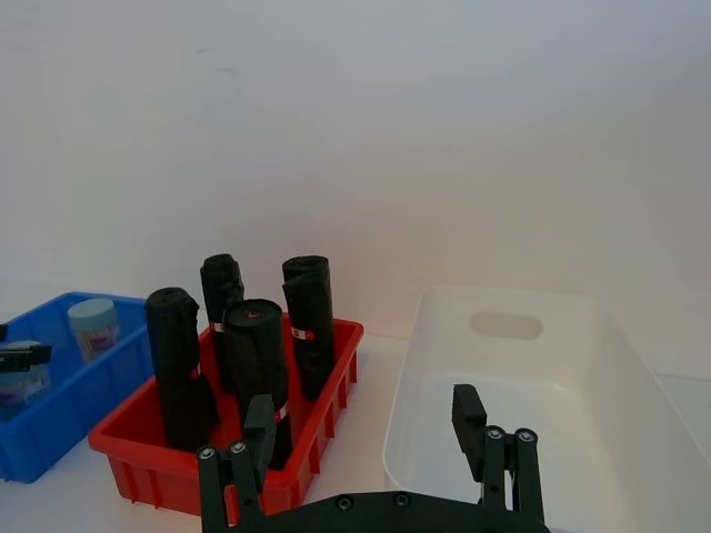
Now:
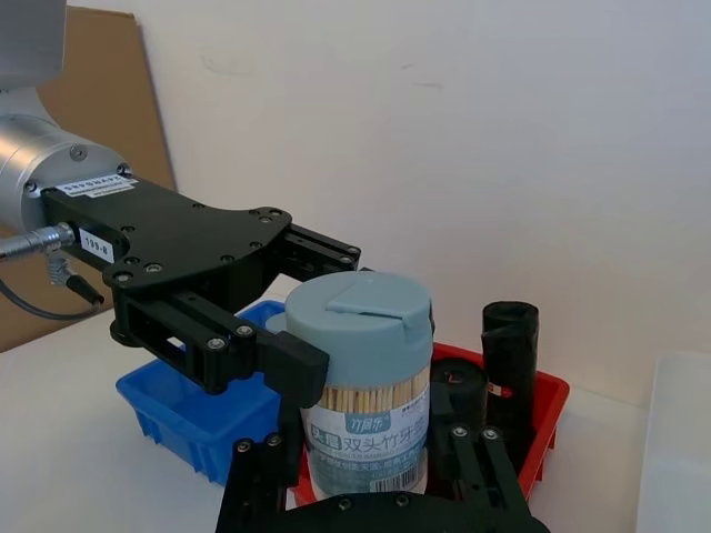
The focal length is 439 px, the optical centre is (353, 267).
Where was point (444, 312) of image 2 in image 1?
[261, 285]
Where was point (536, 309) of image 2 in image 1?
[326, 259]
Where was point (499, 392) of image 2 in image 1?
[303, 336]
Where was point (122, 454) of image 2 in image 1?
out of view
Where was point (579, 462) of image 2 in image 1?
[376, 389]
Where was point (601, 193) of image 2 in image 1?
[376, 166]
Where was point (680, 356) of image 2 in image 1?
[437, 289]
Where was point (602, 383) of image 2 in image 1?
[394, 327]
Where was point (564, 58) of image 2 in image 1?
[337, 52]
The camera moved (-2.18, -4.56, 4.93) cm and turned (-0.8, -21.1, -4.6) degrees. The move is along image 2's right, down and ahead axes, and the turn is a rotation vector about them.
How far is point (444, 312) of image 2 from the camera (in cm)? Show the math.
Match in image 1: (261, 285)
Lens distortion: small
With the camera's turn undone = (261, 285) rotated by (0.8, 21.1, 4.6) degrees = (424, 278)
Parallax in y = 278 − 312 = -34 px
Pixels from centre = 278 − 267 = 11 px
Depth = (focal length × move down − pixels from centre × move ahead) / parallax = (439 × (-4.56) − 11 × 4.93) / (-34) = (-2001.84 − 54.23) / (-34) = -2056.07 / (-34) = 60.5 cm
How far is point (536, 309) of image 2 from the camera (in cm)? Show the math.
Match in image 1: (326, 259)
Lens distortion: small
With the camera's turn undone = (326, 259) rotated by (0.8, 21.1, 4.6) degrees = (493, 257)
Parallax in y = 257 − 309 = -52 px
Pixels from centre = 257 − 267 = -10 px
Depth = (focal length × move down − pixels from centre × move ahead) / parallax = (439 × (-4.56) − (-10) × 4.93) / (-52) = (-2001.84 − (-49.3)) / (-52) = -1952.54 / (-52) = 37.5 cm
